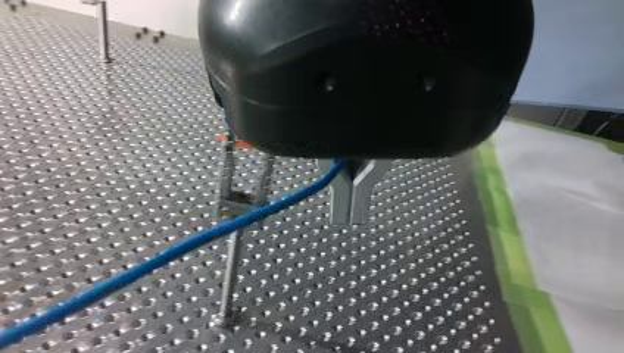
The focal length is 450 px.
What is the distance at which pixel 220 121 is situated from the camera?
23.20 inches

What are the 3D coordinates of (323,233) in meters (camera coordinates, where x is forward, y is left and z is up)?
(0.452, -0.006, -0.043)

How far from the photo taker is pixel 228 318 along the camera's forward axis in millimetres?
348

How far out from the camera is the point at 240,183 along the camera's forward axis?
1.612 feet

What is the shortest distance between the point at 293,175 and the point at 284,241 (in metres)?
0.11

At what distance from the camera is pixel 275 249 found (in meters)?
0.42

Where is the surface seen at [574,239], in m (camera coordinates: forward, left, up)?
(0.543, -0.312, -0.059)

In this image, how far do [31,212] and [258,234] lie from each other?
0.659 ft

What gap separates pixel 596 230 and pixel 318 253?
0.38 m

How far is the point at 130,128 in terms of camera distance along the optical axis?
1.748 feet

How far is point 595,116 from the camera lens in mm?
1179

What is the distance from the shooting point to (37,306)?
12.82 inches

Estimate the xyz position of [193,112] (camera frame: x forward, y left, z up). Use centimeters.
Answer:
(59.2, 16.3, 10.3)

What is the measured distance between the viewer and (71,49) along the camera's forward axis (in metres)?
0.67

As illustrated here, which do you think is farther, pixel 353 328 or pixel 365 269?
pixel 365 269

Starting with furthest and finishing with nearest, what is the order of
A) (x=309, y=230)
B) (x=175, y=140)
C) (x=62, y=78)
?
(x=62, y=78)
(x=175, y=140)
(x=309, y=230)

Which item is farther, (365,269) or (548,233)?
(548,233)

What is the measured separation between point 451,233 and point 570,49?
0.59 m

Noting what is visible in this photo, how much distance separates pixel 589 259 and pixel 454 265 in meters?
0.18

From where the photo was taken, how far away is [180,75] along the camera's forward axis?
2.205ft

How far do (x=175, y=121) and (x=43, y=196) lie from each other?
19.3 cm

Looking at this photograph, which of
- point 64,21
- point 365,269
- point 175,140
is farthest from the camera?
point 64,21

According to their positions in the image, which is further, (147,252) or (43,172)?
(43,172)
